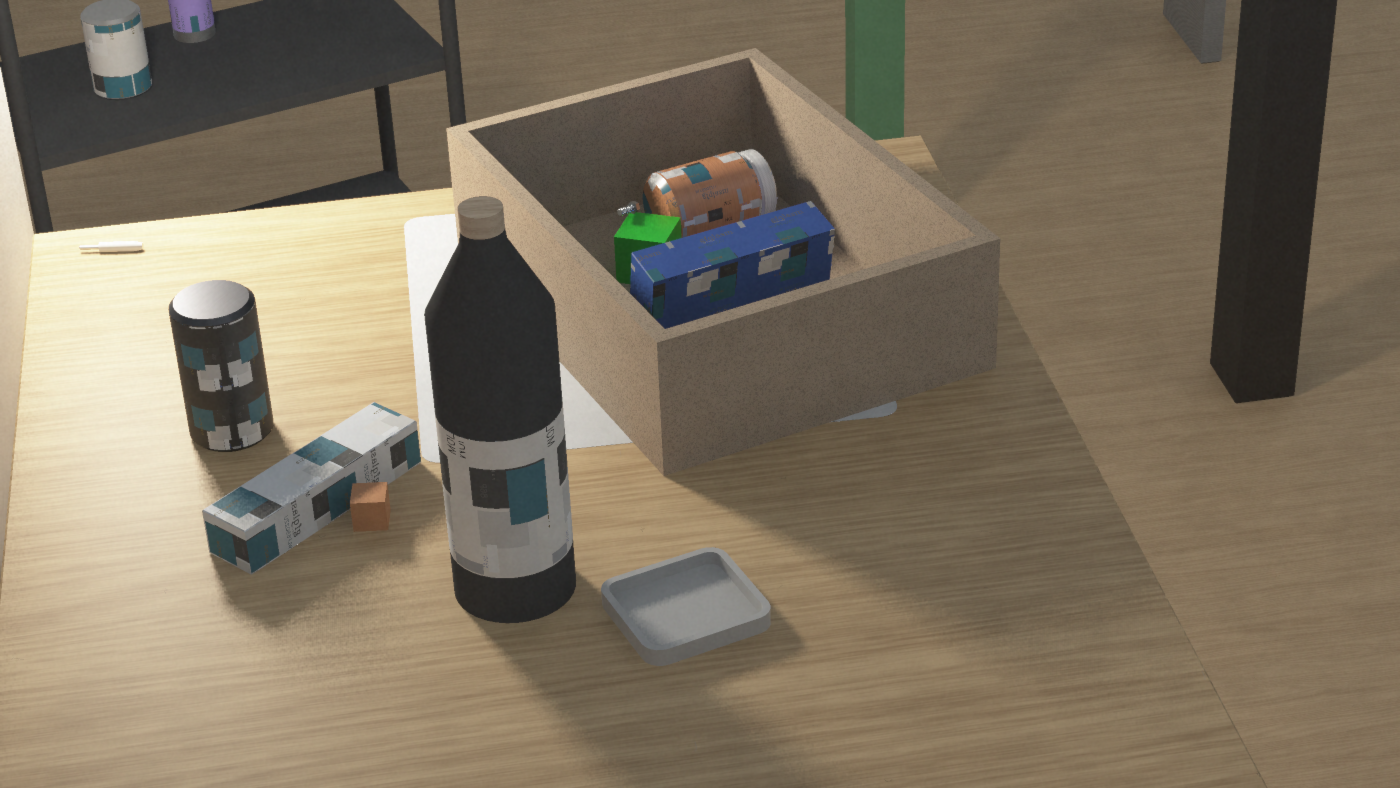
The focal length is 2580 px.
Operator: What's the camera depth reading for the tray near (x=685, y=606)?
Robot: 1.83 m
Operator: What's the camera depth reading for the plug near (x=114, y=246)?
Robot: 2.28 m
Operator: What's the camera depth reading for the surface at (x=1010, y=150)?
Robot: 4.39 m
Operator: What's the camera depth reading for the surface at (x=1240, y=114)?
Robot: 3.55 m
